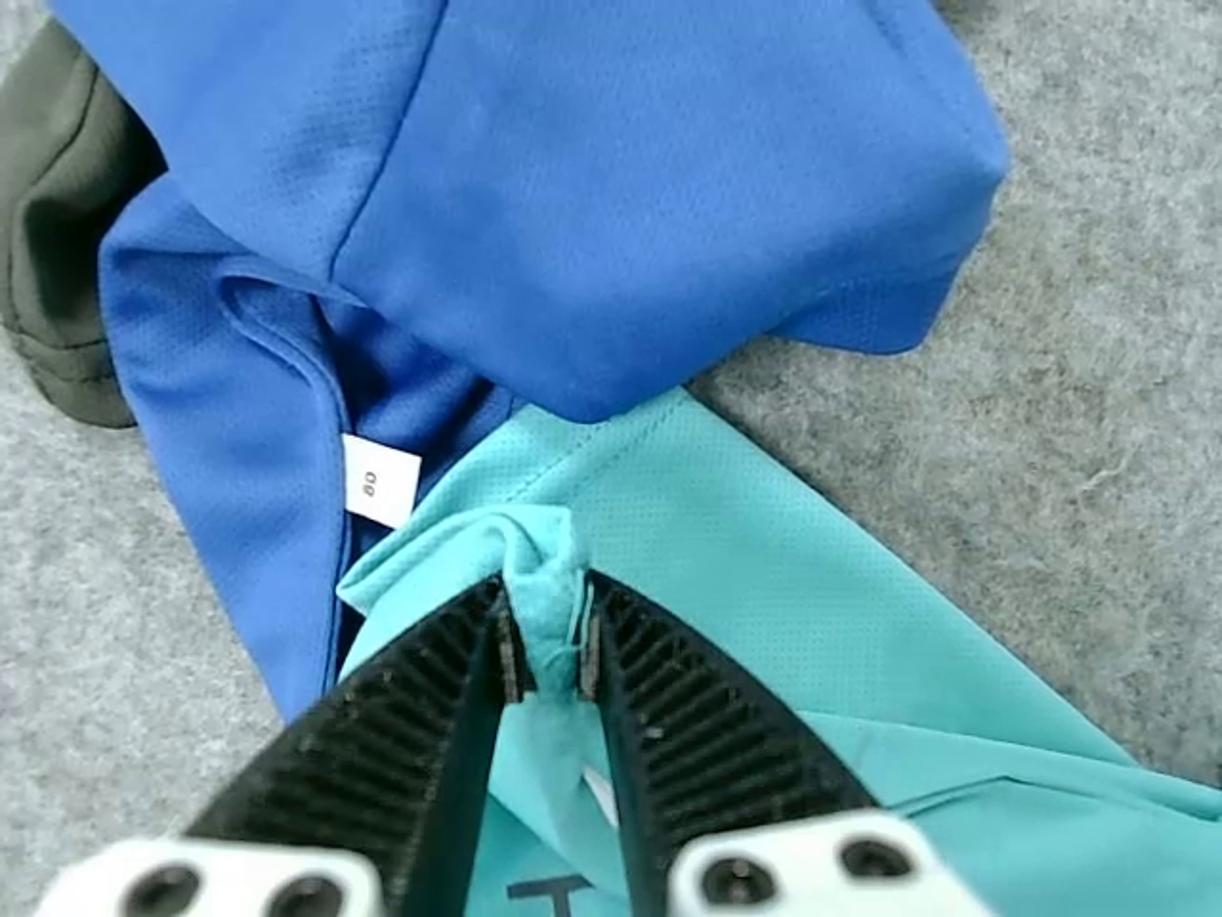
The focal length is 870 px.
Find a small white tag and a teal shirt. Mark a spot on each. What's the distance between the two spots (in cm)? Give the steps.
Small white tag: at (379, 472), depth ~ 15.3 cm
Teal shirt: at (659, 497), depth ~ 16.1 cm
Offset across the image ~ 5.0 cm
Depth offset = 16.1 - 15.3 = 0.8 cm
Straight-line distance = sqrt(offset across the image**2 + depth offset**2) = sqrt(5.0**2 + 0.8**2) = 5.1 cm
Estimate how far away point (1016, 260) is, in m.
0.186
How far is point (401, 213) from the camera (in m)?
0.133
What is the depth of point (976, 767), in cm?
15.9
